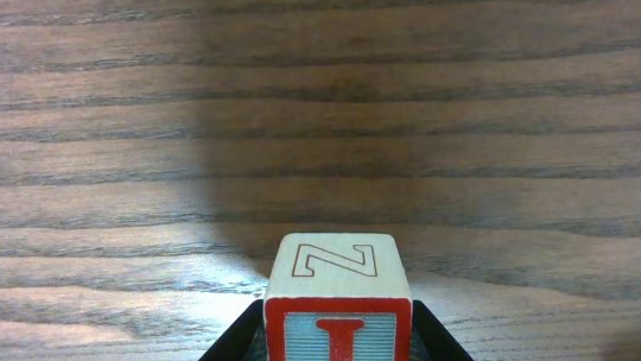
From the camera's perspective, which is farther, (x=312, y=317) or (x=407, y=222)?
(x=407, y=222)

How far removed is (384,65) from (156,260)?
0.269 ft

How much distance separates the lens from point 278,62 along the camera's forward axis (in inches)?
3.70

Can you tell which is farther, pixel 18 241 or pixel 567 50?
pixel 18 241

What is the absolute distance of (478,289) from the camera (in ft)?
0.356

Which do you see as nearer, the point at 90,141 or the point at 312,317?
the point at 312,317

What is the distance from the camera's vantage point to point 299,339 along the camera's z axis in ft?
0.253

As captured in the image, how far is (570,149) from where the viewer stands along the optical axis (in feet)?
0.316

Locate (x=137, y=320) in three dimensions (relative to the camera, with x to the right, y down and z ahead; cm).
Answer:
(-5.5, 4.2, 11.6)

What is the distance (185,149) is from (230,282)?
0.130 feet

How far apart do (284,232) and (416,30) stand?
6.1cm

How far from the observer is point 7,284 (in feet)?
0.378

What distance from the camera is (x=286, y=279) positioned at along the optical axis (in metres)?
0.081

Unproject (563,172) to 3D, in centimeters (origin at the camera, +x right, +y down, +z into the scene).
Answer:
(6.4, -0.2, 9.8)

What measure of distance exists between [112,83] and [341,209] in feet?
0.217

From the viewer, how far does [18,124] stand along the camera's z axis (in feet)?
0.333

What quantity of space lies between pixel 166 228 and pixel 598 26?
0.121m

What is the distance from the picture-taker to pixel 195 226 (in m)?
0.107

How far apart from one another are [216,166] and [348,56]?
0.044 metres

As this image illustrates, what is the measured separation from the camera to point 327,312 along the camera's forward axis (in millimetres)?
76

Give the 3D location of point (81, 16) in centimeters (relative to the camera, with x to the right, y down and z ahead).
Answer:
(-5.7, -3.9, 9.3)
